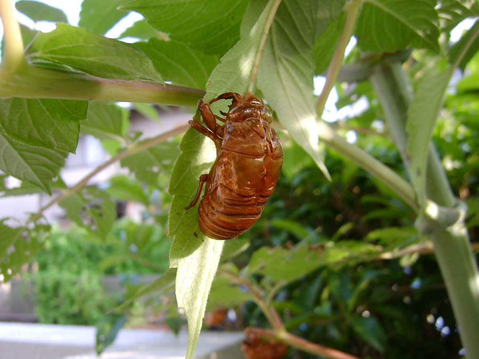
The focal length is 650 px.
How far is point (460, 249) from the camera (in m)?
0.18
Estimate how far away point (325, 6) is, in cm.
14.5
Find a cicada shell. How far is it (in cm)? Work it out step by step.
Pixel: (237, 165)
Edges: (226, 239), (248, 92)
Apparent span = √((248 − 226)² + (239 − 92)²) = 149 px
True span ≈ 3.1 cm
Distance = focal length × true span ÷ apparent span = 650 × 3.1 ÷ 149 = 13.5 cm
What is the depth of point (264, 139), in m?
0.14
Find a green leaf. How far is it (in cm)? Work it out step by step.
Pixel: (424, 125)
Edges: (421, 206), (434, 72)
Apparent span = √((434 − 421)² + (206 − 72)²) = 135 px
True span ≈ 3.5 cm
Distance = focal length × true span ÷ apparent span = 650 × 3.5 ÷ 135 = 16.9 cm
